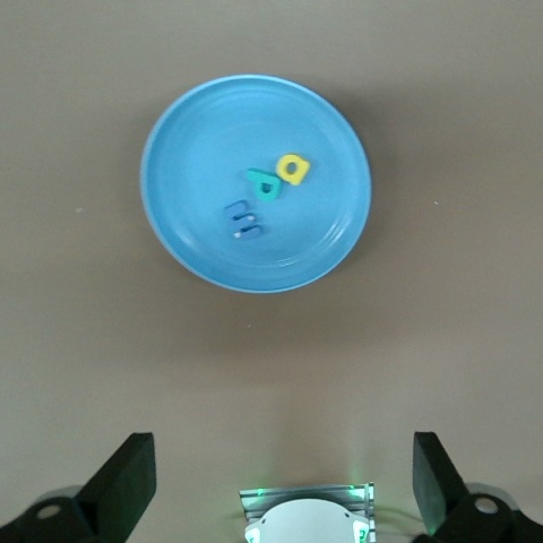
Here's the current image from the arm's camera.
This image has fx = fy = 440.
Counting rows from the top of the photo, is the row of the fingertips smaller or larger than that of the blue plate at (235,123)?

The row number is larger for the fingertips.

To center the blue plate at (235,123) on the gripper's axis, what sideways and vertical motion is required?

Go 5.5 cm left and 17.2 cm up.

